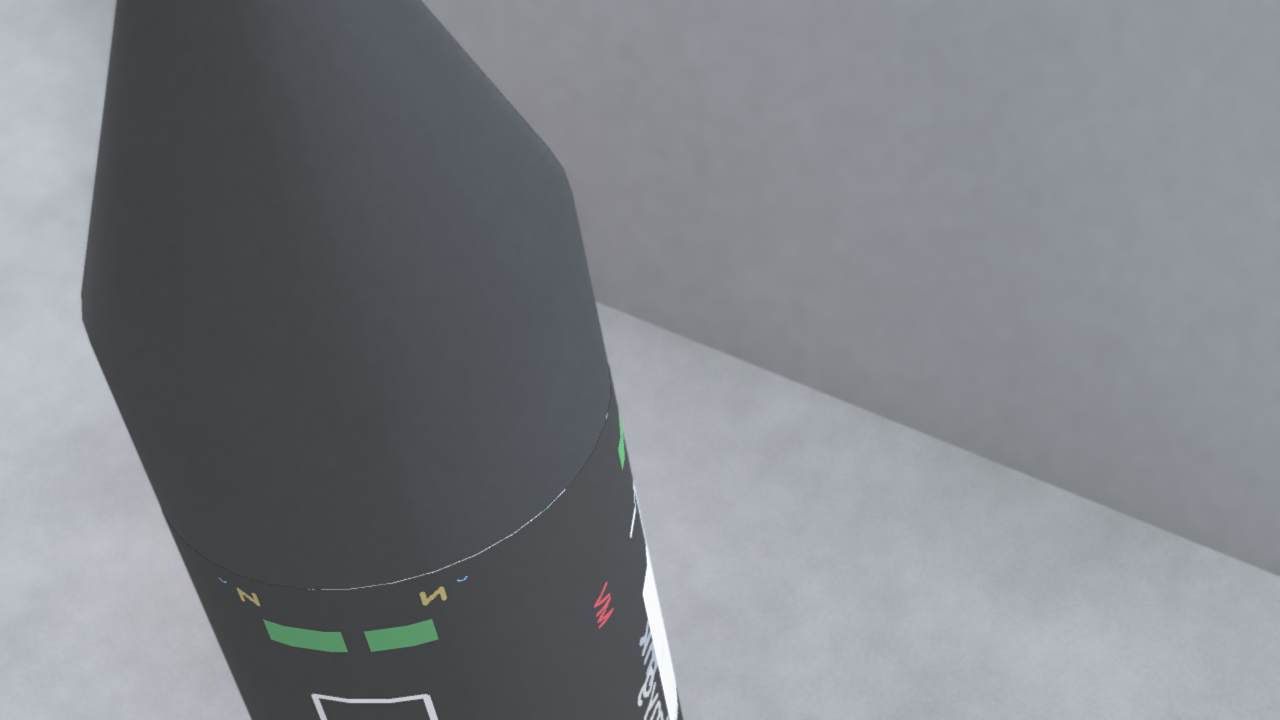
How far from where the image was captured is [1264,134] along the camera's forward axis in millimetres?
403

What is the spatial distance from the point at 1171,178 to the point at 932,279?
7.9 centimetres

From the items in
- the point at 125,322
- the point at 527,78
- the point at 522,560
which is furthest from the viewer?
the point at 527,78

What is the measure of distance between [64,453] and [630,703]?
267 mm

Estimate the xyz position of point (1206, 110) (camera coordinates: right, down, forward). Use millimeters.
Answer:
(112, -49, 408)

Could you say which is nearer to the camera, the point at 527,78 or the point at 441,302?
the point at 441,302

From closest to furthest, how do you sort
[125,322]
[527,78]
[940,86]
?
[125,322]
[940,86]
[527,78]

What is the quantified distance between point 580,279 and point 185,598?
9.69 inches

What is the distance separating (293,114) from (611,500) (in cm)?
9.2

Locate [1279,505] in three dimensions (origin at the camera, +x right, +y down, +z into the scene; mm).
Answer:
(143, 33, 464)

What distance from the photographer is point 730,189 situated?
0.518 metres

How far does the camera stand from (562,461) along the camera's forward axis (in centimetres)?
31.6

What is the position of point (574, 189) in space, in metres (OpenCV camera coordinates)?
(-0.018, -0.046, 0.560)

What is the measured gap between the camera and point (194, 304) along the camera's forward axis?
0.284m

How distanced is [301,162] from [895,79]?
0.692 feet

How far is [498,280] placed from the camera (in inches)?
11.53

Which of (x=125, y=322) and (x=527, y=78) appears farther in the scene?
(x=527, y=78)

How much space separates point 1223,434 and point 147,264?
0.265 m

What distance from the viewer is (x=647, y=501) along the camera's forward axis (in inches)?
20.70

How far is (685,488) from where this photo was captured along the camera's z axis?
52.7 cm

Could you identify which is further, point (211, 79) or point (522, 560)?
point (522, 560)

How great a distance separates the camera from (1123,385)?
1.548 feet

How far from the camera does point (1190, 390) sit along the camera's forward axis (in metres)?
0.459
